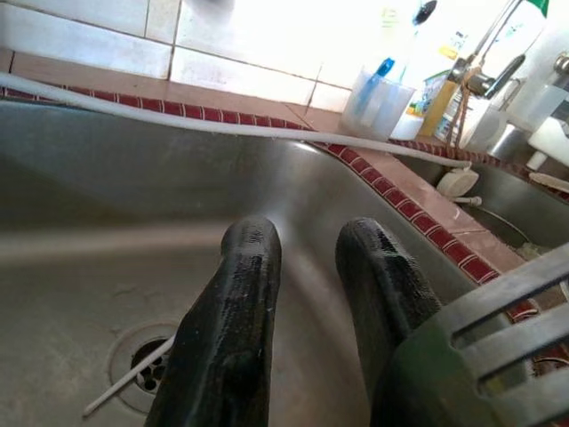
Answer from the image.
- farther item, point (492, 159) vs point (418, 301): point (492, 159)
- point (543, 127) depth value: 0.659m
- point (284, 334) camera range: 0.363m
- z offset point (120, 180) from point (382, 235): 0.246m
